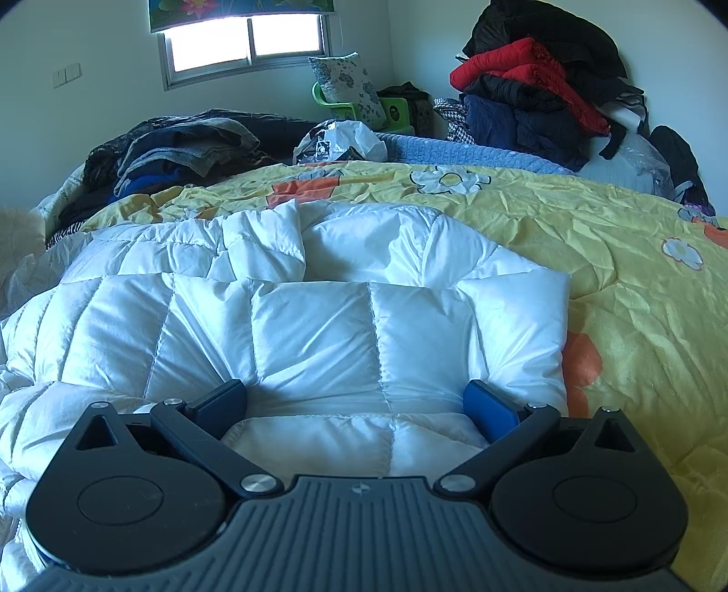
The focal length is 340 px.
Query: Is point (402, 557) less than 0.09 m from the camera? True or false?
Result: True.
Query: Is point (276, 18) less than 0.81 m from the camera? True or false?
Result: False.
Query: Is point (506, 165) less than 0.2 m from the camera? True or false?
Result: False.
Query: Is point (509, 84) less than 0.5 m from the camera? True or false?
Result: False.
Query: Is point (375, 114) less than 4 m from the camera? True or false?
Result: True.
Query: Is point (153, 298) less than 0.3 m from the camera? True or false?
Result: True.
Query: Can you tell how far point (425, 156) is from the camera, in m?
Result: 0.570 m from the camera.
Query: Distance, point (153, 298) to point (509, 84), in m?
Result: I get 1.270 m.
